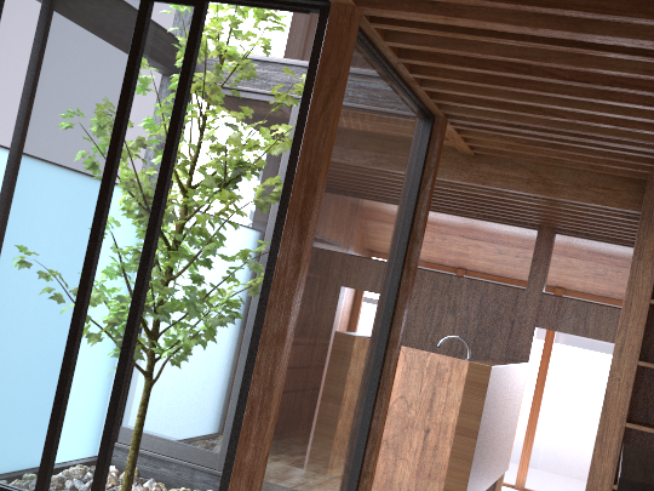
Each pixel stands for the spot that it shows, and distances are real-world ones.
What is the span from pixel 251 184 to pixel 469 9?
2.67 m

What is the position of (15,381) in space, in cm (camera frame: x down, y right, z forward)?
(57, -131, 447)

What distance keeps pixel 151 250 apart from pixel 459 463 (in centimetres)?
319

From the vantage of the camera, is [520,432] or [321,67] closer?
[321,67]

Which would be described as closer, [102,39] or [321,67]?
[321,67]

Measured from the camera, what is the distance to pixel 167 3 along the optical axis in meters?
4.49

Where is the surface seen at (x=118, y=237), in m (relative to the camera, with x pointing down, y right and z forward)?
(-0.04, -0.87, 4.45)

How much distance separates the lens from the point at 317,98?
13.7 feet

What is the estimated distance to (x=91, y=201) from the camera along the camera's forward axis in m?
4.45

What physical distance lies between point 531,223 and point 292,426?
5052 millimetres

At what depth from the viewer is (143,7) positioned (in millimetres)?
4448

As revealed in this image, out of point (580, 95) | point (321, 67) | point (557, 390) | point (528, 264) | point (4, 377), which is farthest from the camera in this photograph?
point (557, 390)

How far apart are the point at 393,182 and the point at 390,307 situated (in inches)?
32.4

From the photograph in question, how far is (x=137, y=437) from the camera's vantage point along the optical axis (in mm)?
5427

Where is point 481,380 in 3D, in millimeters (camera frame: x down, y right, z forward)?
(848, 971, 6832)

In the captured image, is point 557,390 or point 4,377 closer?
point 4,377

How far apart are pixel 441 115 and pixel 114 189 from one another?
7.64 feet

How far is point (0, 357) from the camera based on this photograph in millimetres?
4495

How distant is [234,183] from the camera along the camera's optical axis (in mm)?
5323

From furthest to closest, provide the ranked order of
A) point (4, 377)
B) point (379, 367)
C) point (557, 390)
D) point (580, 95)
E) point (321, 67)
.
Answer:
point (557, 390), point (379, 367), point (580, 95), point (4, 377), point (321, 67)

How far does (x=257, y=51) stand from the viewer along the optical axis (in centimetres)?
656

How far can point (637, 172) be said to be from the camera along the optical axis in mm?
6907

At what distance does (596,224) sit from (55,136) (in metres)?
5.11
